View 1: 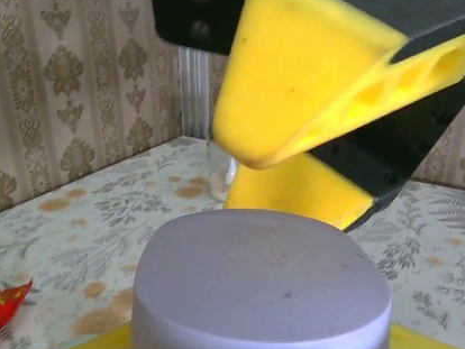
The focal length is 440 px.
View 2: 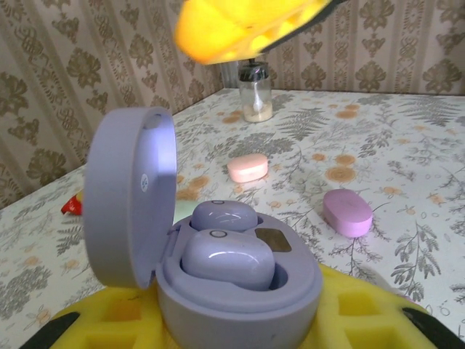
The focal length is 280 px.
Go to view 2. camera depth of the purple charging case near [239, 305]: 2.0 inches
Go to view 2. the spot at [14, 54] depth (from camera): 17.3 inches
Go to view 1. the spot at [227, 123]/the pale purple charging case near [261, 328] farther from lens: The spot at [227, 123]
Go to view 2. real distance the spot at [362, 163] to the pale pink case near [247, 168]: 6.5 inches
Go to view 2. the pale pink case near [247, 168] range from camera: 15.6 inches
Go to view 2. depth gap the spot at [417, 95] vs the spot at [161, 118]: 20.0 inches
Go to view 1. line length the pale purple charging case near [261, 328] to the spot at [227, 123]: 2.0 inches
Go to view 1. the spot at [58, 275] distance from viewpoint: 17.7 inches
